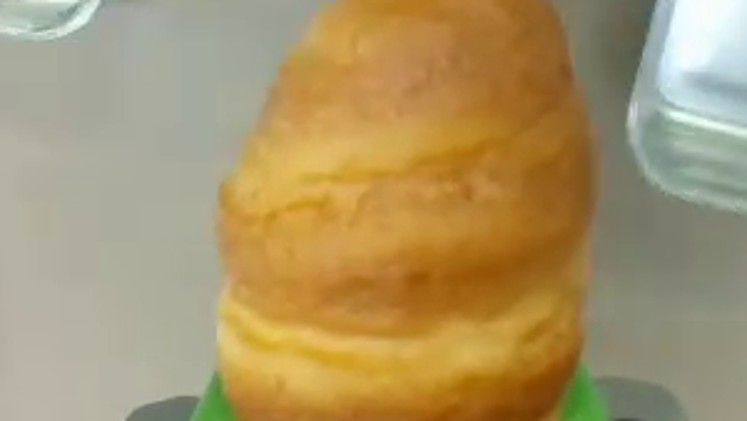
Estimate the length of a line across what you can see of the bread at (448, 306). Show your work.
Actual size: about 4.2 cm
Edges: (220, 306), (581, 306)
Size in the image = 581 - 220 = 361 px
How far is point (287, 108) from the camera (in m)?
0.100
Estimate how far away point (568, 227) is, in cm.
10.0
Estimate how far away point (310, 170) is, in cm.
9.5
